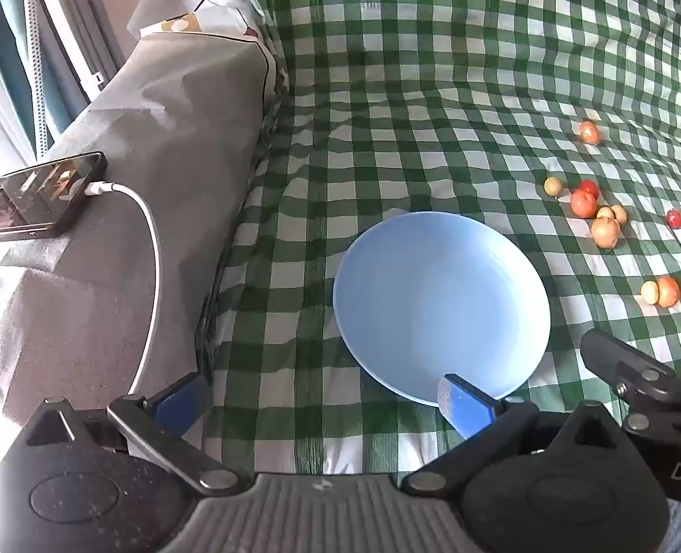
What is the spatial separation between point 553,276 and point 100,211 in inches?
16.15

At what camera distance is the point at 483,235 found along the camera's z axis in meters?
0.34

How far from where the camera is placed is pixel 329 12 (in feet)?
1.53

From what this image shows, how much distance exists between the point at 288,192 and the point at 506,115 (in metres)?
0.39

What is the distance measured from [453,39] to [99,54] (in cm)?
80.3

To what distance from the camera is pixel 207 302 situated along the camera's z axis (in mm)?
308

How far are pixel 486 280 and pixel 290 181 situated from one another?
248 millimetres

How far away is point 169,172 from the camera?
0.832 ft

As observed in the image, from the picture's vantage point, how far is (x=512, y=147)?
44.7 centimetres

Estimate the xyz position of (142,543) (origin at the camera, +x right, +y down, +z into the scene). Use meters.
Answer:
(-0.029, 0.040, 0.036)

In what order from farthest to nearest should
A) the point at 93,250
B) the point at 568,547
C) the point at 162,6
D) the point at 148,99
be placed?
the point at 162,6
the point at 148,99
the point at 93,250
the point at 568,547

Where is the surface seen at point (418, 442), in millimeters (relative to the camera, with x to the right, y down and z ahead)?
(61, 126, 246)

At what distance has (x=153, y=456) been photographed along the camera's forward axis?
2.46 inches

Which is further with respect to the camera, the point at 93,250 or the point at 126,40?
the point at 126,40

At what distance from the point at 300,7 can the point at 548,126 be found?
0.46 meters

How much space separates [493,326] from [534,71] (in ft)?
1.70

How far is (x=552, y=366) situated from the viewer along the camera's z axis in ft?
0.89

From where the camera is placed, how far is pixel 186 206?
0.27 m

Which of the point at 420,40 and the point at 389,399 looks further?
the point at 420,40

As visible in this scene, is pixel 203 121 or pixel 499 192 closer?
pixel 203 121

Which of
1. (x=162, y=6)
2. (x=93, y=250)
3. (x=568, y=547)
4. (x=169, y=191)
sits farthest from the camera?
(x=162, y=6)

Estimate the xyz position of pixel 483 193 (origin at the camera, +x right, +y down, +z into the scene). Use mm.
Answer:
(174, -101, 399)

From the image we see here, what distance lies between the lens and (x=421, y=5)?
44.9 cm
